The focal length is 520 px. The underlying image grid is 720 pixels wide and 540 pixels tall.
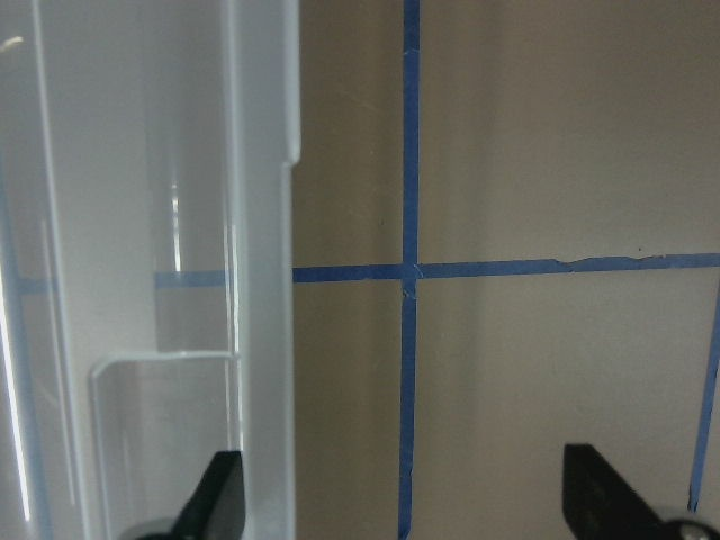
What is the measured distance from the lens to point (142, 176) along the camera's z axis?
1.012 ft

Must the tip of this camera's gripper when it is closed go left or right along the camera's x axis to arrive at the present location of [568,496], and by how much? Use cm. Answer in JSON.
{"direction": "right", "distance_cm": 4.5}

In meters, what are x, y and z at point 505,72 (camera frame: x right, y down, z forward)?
(0.090, -0.124, 0.328)

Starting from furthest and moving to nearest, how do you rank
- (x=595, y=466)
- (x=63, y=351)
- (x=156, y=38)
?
(x=63, y=351)
(x=156, y=38)
(x=595, y=466)

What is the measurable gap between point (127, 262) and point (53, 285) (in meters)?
0.045

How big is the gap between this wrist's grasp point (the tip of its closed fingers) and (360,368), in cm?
19.6

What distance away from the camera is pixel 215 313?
0.333 meters

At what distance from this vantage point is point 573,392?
0.385m

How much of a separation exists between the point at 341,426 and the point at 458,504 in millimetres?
112

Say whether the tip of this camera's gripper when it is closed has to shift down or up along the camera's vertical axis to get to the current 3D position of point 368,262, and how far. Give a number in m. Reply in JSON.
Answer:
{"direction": "up", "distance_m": 0.062}

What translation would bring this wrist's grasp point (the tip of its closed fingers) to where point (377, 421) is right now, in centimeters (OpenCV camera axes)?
(-0.1, 4.8, 20.6)

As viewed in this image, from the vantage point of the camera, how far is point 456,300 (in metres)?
0.356

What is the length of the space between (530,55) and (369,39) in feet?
0.336

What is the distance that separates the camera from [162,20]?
0.293 meters

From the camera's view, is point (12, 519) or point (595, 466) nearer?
point (595, 466)

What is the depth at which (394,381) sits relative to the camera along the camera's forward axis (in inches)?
14.24

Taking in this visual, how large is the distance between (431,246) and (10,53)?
26.7cm

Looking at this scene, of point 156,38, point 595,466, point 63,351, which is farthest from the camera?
point 63,351

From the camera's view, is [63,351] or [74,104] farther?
[63,351]

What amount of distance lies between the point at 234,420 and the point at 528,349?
0.209 metres

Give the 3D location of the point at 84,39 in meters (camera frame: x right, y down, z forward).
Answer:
(-0.154, -0.128, 0.289)

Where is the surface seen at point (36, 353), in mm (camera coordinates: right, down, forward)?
(-200, 52, 321)

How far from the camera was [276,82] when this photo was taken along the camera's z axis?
0.309 m

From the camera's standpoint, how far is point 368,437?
0.368 metres

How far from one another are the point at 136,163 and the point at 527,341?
0.921ft

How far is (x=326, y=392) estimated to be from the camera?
1.167 ft

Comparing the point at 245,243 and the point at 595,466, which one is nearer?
the point at 595,466
